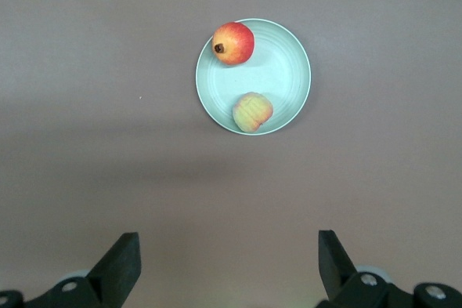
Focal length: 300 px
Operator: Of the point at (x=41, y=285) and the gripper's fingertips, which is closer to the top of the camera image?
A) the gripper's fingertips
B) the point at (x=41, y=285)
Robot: A
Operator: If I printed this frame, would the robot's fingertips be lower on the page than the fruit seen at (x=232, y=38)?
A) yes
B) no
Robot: A
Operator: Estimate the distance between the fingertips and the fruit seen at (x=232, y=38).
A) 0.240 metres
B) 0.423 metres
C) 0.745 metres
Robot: B
